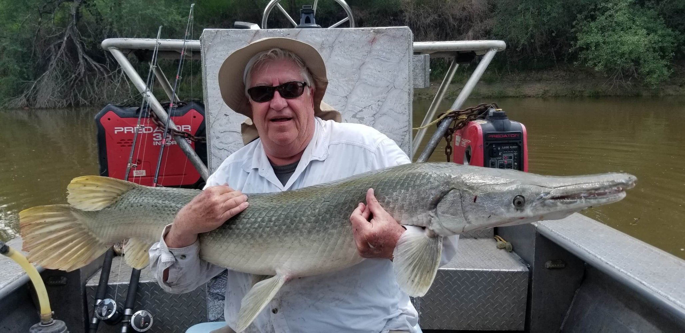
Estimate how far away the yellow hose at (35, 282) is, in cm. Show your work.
Edges: (2, 242), (51, 322)
Real size ~ 47.6 cm
Size in pixels = sqrt((51 - 2)**2 + (322 - 242)**2) = 94 px
Focal length ~ 460 px
Distance = focal length * real size / size in pixels = 460 * 47.6 / 94 = 232.9 cm
